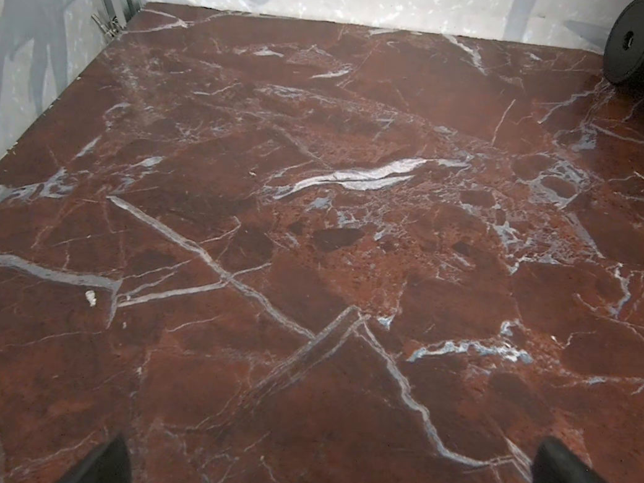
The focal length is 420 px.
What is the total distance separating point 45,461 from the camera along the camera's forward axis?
0.158 m

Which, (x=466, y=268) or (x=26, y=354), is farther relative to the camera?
(x=466, y=268)

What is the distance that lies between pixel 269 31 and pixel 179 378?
0.290m

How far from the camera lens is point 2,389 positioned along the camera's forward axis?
0.174 metres

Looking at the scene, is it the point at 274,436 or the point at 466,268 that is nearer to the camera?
the point at 274,436

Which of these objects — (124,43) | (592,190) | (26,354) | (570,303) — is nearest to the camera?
(26,354)

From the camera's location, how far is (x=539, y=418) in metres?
0.171

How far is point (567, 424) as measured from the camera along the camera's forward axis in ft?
0.558

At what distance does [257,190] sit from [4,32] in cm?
24.8

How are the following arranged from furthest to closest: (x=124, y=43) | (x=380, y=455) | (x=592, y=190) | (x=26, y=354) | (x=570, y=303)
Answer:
(x=124, y=43) → (x=592, y=190) → (x=570, y=303) → (x=26, y=354) → (x=380, y=455)

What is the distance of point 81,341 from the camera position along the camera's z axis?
0.612 ft

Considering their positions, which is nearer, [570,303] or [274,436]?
[274,436]

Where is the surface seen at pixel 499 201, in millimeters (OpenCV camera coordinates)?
(106, -22, 244)

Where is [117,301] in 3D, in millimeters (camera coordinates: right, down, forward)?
(-96, 26, 199)

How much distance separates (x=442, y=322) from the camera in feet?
0.645

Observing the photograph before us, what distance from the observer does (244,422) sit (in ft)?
0.552

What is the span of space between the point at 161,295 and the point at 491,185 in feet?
0.644

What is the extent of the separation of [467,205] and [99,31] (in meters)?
0.396

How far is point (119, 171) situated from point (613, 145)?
323 mm

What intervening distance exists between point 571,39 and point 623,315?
0.999 feet

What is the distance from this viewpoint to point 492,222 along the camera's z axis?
0.234 metres

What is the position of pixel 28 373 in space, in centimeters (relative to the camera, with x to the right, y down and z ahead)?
(-12.2, 5.1, 17.8)

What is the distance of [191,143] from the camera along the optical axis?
0.269 meters
